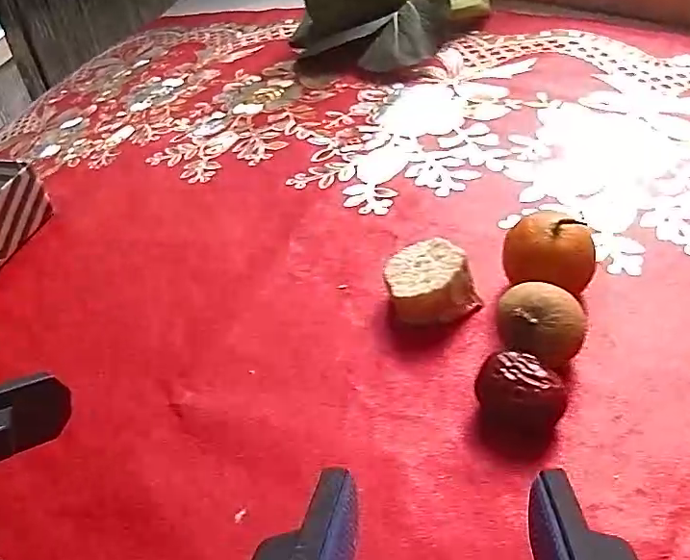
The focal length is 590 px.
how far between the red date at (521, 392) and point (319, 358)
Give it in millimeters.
around 74 mm
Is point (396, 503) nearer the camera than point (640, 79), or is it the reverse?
point (396, 503)
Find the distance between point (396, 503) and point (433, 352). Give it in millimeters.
around 55 mm
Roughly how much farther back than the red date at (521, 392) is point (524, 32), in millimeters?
around 211 mm
